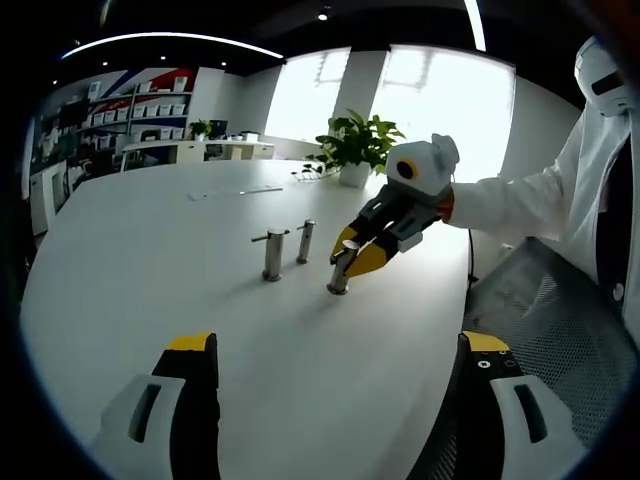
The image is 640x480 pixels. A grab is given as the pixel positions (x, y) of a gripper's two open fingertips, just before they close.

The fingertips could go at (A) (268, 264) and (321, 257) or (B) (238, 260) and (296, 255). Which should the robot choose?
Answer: B

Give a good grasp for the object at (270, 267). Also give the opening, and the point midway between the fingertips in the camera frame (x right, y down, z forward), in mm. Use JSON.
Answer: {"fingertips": [[248, 263], [286, 247]], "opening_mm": 61, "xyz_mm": [-77, 12, 241]}

